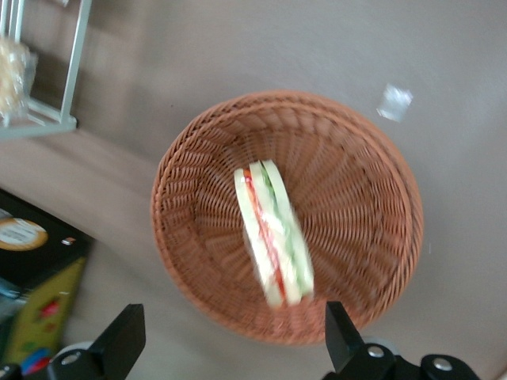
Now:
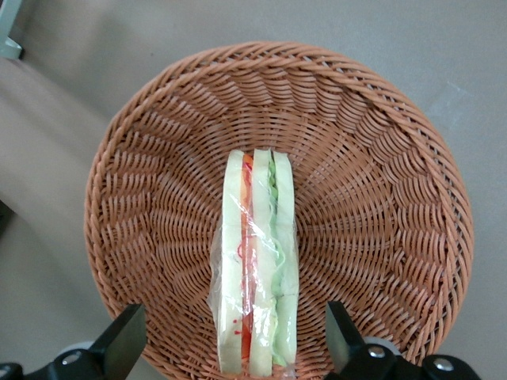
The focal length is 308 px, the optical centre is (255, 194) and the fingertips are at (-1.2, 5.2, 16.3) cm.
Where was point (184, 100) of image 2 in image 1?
[205, 139]
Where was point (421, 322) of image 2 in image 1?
[398, 259]
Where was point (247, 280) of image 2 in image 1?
[270, 249]
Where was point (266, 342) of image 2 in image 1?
[293, 281]
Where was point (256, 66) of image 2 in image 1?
[252, 111]
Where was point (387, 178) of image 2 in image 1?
[359, 164]
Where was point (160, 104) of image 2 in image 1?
[190, 146]
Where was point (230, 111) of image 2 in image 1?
[238, 137]
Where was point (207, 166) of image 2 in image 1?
[230, 179]
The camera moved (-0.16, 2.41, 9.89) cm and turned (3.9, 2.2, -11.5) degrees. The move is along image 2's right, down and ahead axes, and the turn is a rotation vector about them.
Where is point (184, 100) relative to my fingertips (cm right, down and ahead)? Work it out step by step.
Match in image 1: (205, 139)
Lens distortion: small
With the camera's turn undone = (205, 139) rotated by (-3.9, -2.2, 11.5) degrees = (203, 150)
Disparity in y = 150 − 100 = 50 px
Pixels from centre = 150 − 194 = -44 px
Depth = (focal length × move down − pixels from centre × move ahead) ÷ disparity = (308 × 2.41 − (-44) × 9.89) ÷ 50 = (742.28 − (-435.16)) ÷ 50 = 1177.44 ÷ 50 = 23.5 cm
Right of the camera = (x − centre x) × depth ÷ focal length = (184 − 255) × 23.5 ÷ 308 = -5.4 cm
Down from the camera = (y − centre y) × depth ÷ focal length = (100 − 194) × 23.5 ÷ 308 = -7.2 cm
Offset = (right, down, depth) − fingertips = (-5.4, -7.2, 23.5) − (-1.2, 5.2, 16.3) = (-4.2, -12.4, 7.2) cm
Would the fingertips close on that exact spot? no
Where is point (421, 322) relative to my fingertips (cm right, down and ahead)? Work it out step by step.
Match in image 1: (398, 259)
Lens distortion: small
With the camera's turn undone = (398, 259) rotated by (-3.9, -2.2, 11.5) degrees = (369, 306)
Disparity in x = 369 − 421 = -52 px
Pixels from centre = 369 − 255 = 114 px
Depth = (focal length × move right − pixels from centre × move ahead) ÷ disparity = (308 × (-0.16) − 114 × 9.89) ÷ (-52) = (-49.28 − 1127.46) ÷ (-52) = -1176.74 ÷ (-52) = 22.6 cm
Right of the camera = (x − centre x) × depth ÷ focal length = (421 − 255) × 22.6 ÷ 308 = 12.2 cm
Down from the camera = (y − centre y) × depth ÷ focal length = (322 − 194) × 22.6 ÷ 308 = 9.4 cm
Offset = (right, down, depth) − fingertips = (12.2, 9.4, 22.6) − (-1.2, 5.2, 16.3) = (13.4, 4.2, 6.3) cm
Would the fingertips close on that exact spot? no
